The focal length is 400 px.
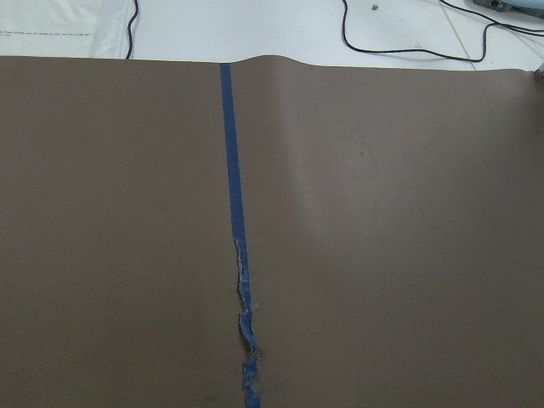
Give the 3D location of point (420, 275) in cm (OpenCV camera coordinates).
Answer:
(11.8, 5.5, 31.5)

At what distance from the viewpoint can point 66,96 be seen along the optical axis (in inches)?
13.99

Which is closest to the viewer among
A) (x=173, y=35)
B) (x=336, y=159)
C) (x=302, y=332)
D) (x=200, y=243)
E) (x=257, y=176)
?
(x=302, y=332)

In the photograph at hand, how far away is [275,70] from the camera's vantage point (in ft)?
1.33

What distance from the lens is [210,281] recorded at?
28.9 cm

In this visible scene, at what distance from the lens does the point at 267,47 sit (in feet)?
1.92

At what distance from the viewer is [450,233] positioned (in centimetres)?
33.9

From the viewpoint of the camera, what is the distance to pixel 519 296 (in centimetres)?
31.8

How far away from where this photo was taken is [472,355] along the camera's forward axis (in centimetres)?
28.8

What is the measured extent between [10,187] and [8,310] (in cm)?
9.8

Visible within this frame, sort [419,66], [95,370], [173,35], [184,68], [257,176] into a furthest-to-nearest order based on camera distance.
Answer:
[419,66] → [173,35] → [184,68] → [257,176] → [95,370]

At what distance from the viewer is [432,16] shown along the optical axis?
688mm

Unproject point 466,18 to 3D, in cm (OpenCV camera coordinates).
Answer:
(34.4, -33.4, 69.9)

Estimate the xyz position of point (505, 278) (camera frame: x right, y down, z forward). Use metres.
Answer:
(0.191, 0.059, 0.324)

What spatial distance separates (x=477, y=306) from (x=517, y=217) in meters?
0.10

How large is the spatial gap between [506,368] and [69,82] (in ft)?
1.42

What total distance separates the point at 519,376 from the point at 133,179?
0.33m

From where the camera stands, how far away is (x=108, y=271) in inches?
11.12

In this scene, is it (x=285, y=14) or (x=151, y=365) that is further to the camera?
(x=285, y=14)

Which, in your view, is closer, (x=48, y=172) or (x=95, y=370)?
(x=95, y=370)

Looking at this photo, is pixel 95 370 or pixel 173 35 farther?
pixel 173 35

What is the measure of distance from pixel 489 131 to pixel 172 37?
432mm

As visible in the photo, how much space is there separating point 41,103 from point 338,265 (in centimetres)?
29.3
